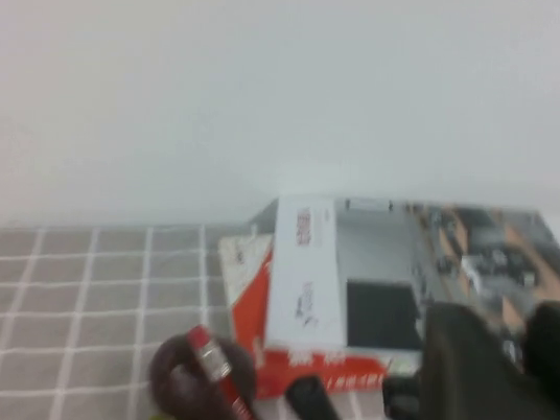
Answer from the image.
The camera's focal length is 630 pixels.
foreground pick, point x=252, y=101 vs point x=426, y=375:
Point x=426, y=375.
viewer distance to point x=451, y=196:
60.7 centimetres.
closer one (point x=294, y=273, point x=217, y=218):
Point x=294, y=273.
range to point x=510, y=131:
56.7 centimetres.
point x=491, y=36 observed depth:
51.2 centimetres.
